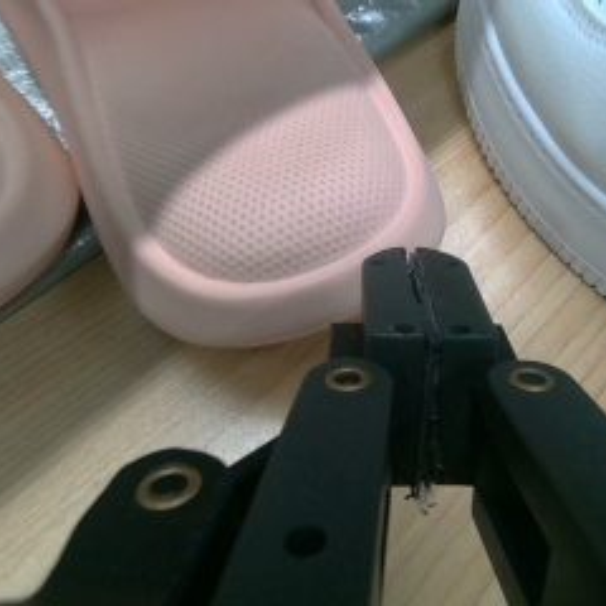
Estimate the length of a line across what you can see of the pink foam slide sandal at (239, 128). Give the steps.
Physical size ≈ 8.5 cm
Edges: (86, 197), (375, 69)
Apparent size = √((375 - 86)² + (197 - 69)²) = 316 px
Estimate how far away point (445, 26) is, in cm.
22.5
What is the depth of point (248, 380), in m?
0.154
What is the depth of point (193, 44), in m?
0.157
